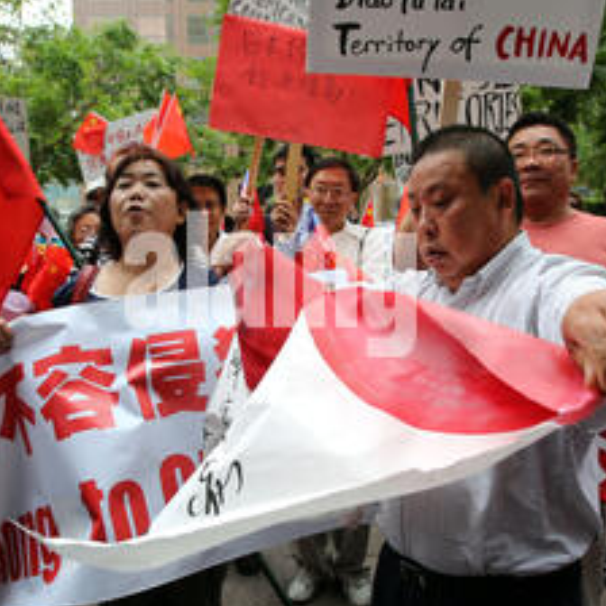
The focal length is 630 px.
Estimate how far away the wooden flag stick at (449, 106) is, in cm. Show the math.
Opposite edges: (453, 80), (448, 126)
True size ≈ 15.2 cm
Size in pixels = √((453 − 448)² + (126 − 80)²) = 46 px
Depth = focal length × true size ÷ size in pixels = 630 × 15.2 ÷ 46 = 208.2 cm
